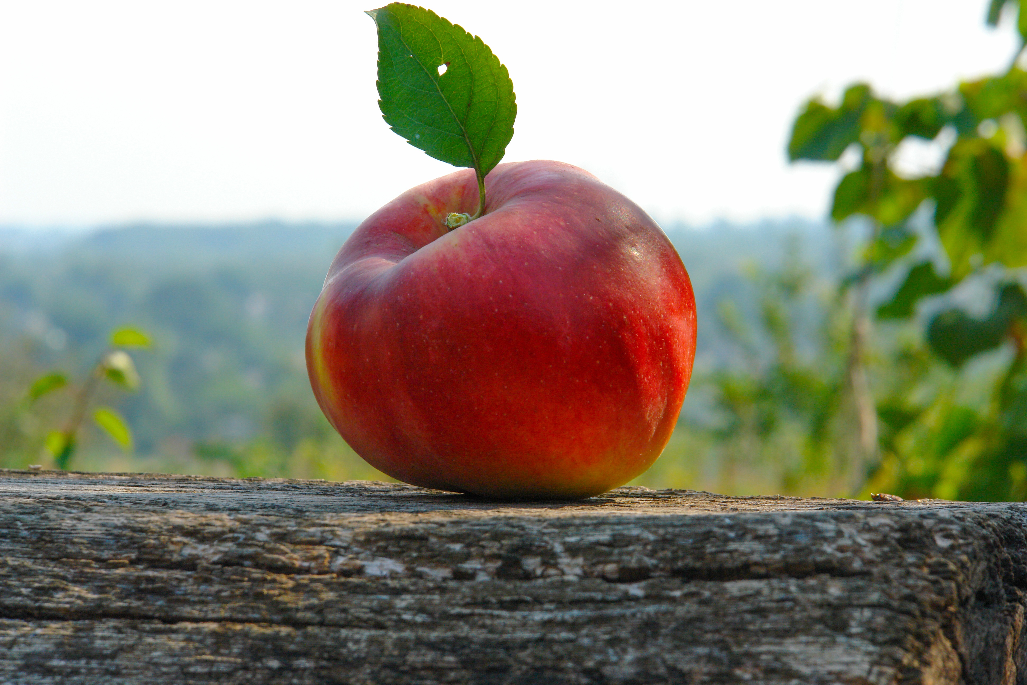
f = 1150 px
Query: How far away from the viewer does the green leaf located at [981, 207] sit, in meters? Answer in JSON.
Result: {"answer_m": 0.647}
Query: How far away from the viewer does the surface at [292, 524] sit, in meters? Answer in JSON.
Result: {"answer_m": 0.320}
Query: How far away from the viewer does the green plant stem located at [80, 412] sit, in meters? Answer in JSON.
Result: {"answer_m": 0.635}
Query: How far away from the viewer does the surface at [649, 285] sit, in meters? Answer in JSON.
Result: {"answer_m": 0.369}
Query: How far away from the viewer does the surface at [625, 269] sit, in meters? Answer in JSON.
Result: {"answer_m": 0.367}
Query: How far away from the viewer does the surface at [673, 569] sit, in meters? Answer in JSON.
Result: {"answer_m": 0.311}
